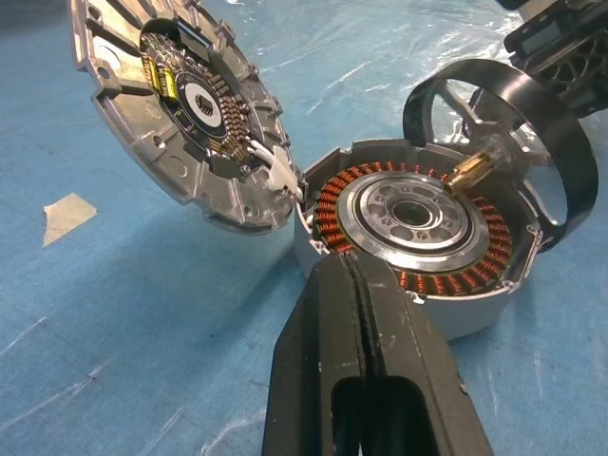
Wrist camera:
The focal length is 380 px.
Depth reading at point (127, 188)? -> Approx. 201 millimeters
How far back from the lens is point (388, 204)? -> Approx. 152 millimeters
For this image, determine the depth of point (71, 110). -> Approx. 267 millimeters
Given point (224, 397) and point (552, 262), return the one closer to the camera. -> Point (224, 397)
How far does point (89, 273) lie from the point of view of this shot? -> Approx. 155 millimeters
